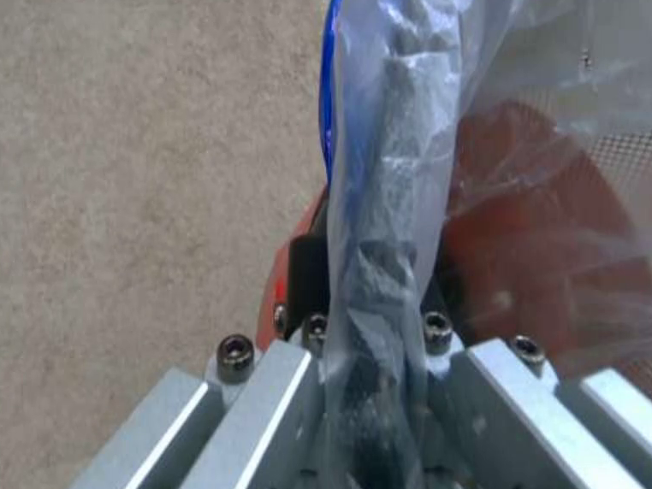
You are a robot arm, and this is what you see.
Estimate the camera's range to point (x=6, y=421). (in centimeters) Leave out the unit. 34.7
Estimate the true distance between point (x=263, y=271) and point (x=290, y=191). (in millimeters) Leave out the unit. 78
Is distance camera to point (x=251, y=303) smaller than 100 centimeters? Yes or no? yes
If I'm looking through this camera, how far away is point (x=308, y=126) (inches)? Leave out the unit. 19.5
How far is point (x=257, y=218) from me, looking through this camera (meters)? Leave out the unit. 0.449
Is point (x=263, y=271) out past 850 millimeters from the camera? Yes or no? no
